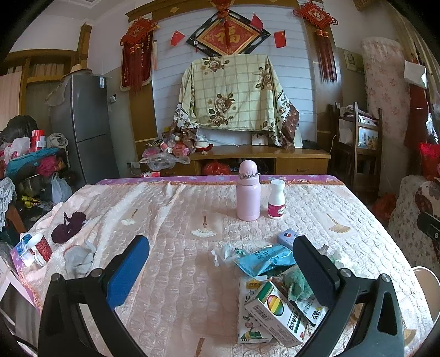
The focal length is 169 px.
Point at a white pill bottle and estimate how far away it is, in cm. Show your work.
Pixel: (277, 203)
Opposite edges: (276, 218), (277, 178)
Apparent size = √((277 − 276)² + (218 − 178)²) = 40 px
Physical size ≈ 11.1 cm
Distance = focal length × physical size / apparent size = 169 × 11.1 / 40 = 46.9 cm
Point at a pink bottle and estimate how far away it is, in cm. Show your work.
Pixel: (248, 190)
Opposite edges: (235, 190), (260, 190)
Apparent size = 260 − 235 = 25 px
Physical size ≈ 6.8 cm
Distance = focal length × physical size / apparent size = 169 × 6.8 / 25 = 46.0 cm
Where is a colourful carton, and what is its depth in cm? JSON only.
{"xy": [277, 309], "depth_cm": 16.7}
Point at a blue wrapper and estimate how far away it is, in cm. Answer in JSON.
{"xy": [264, 259], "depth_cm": 29.0}
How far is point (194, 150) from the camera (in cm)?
154.1
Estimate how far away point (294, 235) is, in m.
0.367
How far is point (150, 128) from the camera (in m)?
1.758
